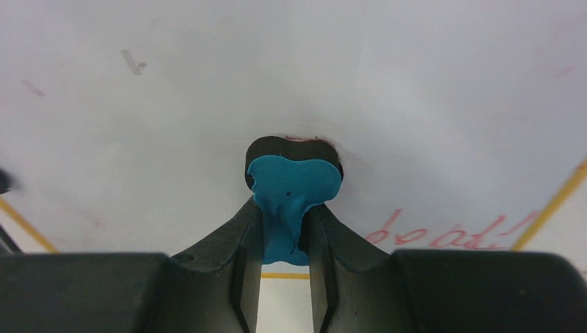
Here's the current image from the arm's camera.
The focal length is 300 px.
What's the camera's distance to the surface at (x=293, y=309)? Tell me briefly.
That's 22.6 cm.
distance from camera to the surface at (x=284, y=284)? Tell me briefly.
Depth: 22.3 cm.
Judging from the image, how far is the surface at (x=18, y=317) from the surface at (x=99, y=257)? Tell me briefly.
Just about 0.8 cm.
